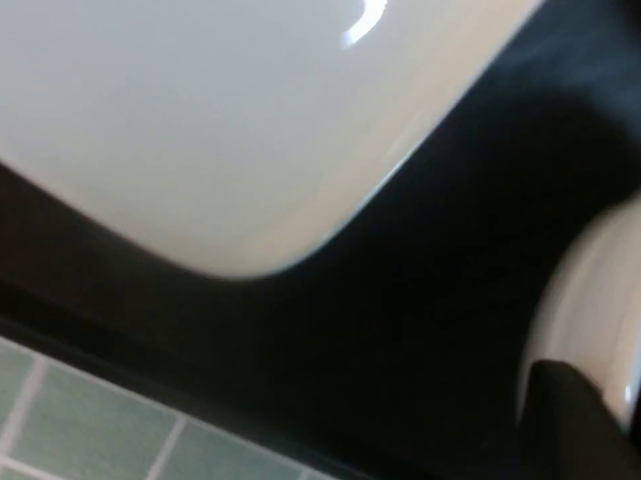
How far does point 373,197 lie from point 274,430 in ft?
0.277

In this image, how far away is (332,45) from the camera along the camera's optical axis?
0.173 metres

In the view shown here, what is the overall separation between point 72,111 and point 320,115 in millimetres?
69

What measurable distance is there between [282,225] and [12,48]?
0.086 m

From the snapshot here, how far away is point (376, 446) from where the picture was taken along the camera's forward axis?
0.206 m

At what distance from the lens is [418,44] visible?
174mm

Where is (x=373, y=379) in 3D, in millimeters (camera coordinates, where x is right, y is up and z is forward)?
(18, -47, 201)

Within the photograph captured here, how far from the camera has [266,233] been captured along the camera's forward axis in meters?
0.188

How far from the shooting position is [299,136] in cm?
18.1

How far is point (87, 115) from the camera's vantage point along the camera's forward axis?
0.576ft

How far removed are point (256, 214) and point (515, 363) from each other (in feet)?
0.332

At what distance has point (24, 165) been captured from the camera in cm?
17.8

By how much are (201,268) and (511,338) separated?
0.105m

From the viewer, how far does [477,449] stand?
8.22 inches

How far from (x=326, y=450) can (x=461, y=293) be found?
0.070 meters

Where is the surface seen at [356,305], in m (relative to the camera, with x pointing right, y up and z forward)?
(0.012, -0.021, 0.195)

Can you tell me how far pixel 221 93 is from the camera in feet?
0.577

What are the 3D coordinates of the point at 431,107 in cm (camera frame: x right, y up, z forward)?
(3.3, 4.0, 18.0)
